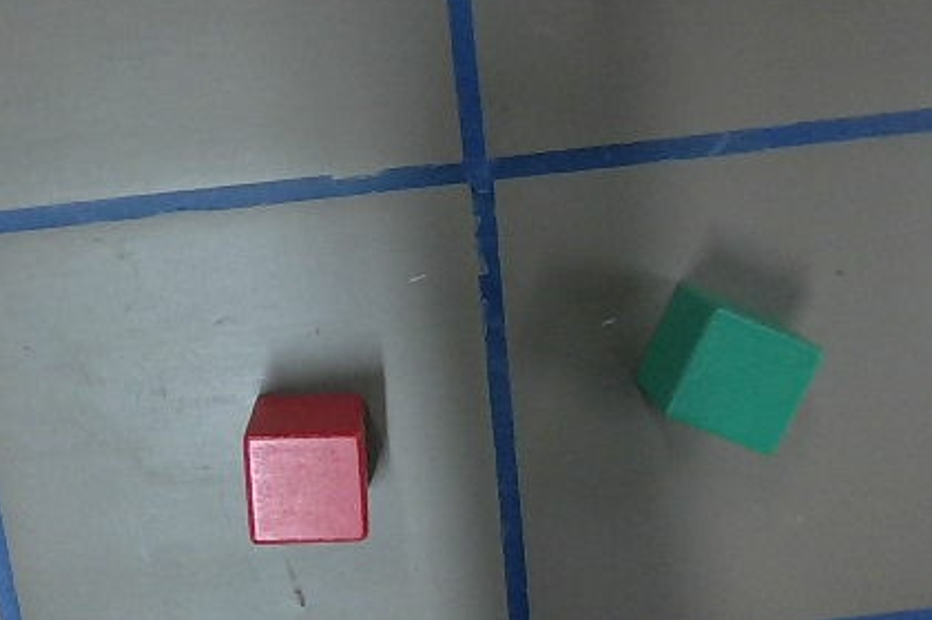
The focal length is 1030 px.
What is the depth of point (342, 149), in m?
0.44
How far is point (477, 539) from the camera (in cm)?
47.9
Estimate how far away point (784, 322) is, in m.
0.46
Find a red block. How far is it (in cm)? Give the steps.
Pixel: (306, 448)
Endpoints: (305, 395), (305, 541)
Span in the image = 541 - 395 = 146 px
Physical span ~ 6.4 cm
Distance from the camera = focal length * physical span / span in the image = 1030 * 6.4 / 146 = 45.2 cm
